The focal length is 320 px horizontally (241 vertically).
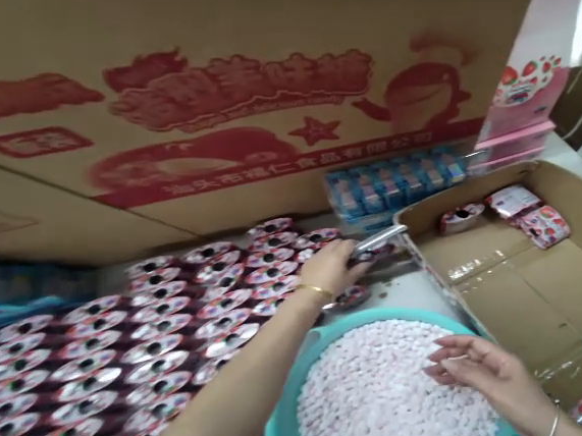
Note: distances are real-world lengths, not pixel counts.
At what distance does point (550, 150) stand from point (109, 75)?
0.722 m

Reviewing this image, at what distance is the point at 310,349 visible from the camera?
1.521 feet

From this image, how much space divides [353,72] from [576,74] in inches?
46.13

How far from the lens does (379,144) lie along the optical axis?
0.446 meters

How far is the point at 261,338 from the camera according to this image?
37.3cm

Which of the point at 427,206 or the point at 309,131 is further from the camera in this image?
the point at 427,206

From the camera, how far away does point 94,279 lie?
2.720ft

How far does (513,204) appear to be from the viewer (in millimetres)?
479

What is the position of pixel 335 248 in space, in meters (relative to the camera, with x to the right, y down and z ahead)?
(0.063, 0.058, 0.470)

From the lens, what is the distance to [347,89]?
34.1cm

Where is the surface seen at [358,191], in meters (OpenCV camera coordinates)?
(0.099, -0.053, 0.478)

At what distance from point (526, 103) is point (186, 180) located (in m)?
0.564

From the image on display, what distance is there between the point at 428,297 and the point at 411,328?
10.2 centimetres

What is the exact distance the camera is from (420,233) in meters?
0.575

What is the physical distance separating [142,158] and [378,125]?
0.280 meters

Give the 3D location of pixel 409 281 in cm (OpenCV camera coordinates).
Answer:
(20.8, 15.6, 55.1)

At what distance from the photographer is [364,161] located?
485 mm

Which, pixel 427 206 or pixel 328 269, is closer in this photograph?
pixel 328 269

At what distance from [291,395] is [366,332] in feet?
0.449

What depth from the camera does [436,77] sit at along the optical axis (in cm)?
32.1
